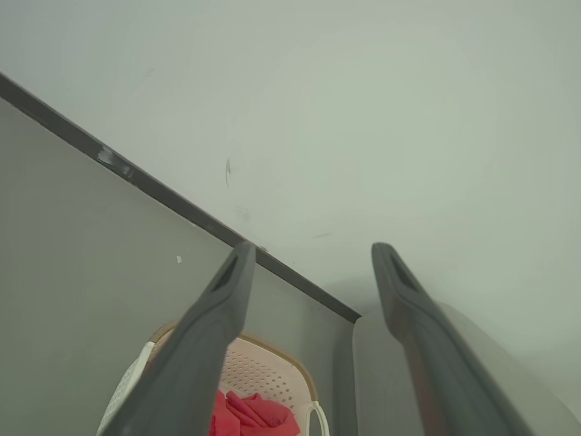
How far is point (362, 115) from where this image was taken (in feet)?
1.66

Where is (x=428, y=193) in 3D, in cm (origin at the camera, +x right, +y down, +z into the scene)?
(28.3, -5.0, 58.8)

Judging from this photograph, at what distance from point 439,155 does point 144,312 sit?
23.48 inches

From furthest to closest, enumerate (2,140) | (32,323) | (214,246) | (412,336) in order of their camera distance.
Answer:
(214,246) > (2,140) > (32,323) > (412,336)

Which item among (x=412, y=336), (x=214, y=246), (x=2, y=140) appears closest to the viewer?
(x=412, y=336)

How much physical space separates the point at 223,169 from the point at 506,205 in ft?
1.95

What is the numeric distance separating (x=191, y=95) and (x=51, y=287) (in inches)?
14.50

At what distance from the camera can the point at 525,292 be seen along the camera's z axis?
2.422 feet

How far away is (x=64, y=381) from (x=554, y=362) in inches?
54.41

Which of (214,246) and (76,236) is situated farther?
(214,246)

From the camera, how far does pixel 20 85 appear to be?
545 mm

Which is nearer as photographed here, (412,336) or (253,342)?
(412,336)

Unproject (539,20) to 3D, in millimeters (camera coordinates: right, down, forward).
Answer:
(359, -286, 374)

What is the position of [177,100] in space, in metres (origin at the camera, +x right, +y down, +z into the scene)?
(-0.200, -0.208, 0.532)

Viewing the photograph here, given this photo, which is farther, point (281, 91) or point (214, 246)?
point (214, 246)

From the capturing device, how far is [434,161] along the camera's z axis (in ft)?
1.78

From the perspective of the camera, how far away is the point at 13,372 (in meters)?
0.38

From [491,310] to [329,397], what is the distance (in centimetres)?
52.1

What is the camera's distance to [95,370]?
1.432 ft

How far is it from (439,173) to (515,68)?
212mm

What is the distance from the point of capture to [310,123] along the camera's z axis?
0.53 metres

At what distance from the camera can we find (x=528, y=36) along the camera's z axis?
389mm

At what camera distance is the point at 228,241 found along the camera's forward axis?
28.74 inches
